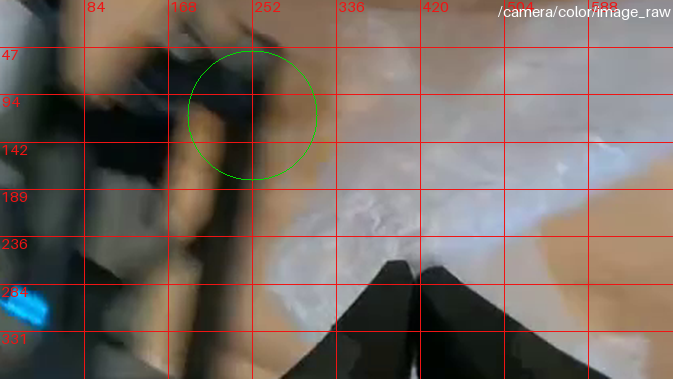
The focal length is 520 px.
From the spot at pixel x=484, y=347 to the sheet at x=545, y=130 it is thirty-five centimetres.
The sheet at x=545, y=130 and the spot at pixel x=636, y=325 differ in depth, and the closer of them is the spot at pixel x=636, y=325.
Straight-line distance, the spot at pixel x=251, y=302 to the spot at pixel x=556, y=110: thirty-eight centimetres.
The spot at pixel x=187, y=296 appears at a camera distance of sixty-five centimetres.
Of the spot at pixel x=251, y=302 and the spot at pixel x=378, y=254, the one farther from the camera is the spot at pixel x=251, y=302.
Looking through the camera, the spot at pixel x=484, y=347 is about seven centimetres away.
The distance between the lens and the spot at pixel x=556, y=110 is thirty-eight centimetres.
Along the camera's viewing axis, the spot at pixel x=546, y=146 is thirty-eight centimetres out.
